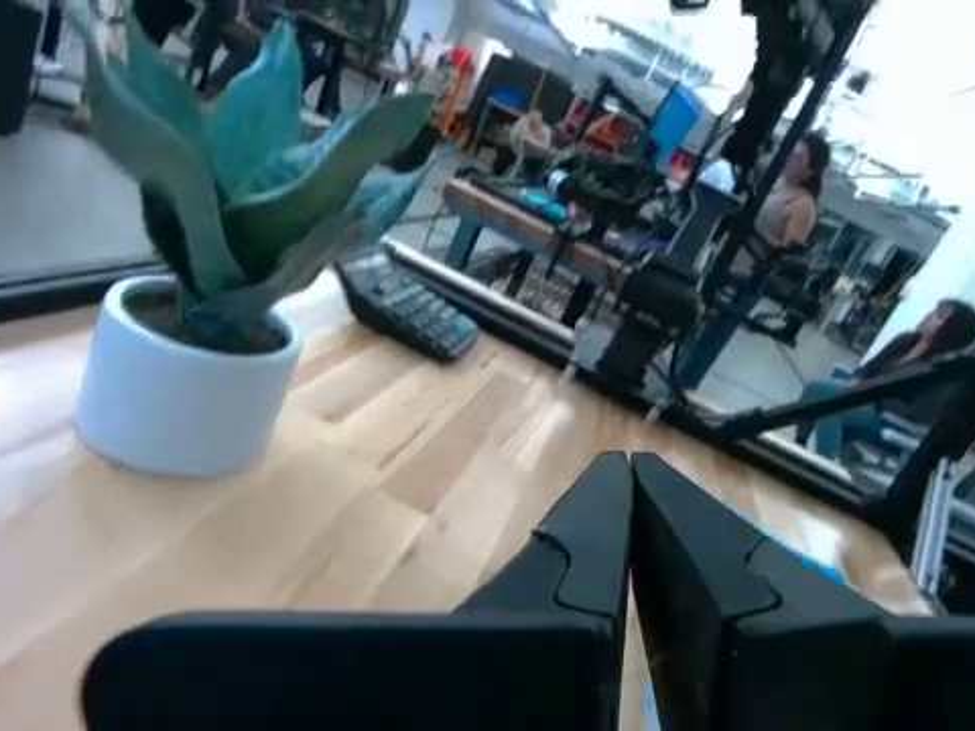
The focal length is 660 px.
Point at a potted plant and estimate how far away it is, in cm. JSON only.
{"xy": [261, 202], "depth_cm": 28.1}
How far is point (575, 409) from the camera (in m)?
0.68
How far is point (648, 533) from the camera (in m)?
0.09
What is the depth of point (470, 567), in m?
0.37
